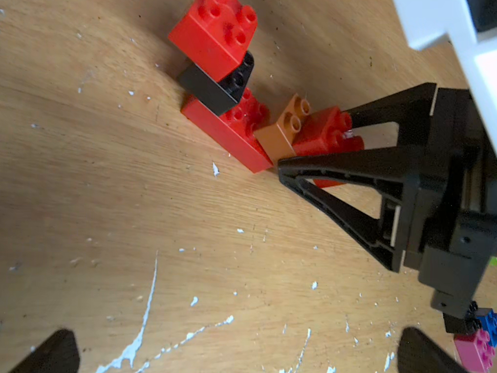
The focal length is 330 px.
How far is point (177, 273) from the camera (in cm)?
17.1
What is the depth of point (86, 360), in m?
0.137
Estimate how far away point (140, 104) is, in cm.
18.2
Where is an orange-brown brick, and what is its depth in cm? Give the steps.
Position in the image: (275, 136)
Opposite edges: (265, 152), (310, 111)
Size in pixels = sqrt((310 - 265)^2 + (152 - 111)^2) = 61 px
Physical size: about 3.5 cm
Distance from the camera = focal length * physical size / size in pixels = 330 * 3.5 / 61 = 18.9 cm
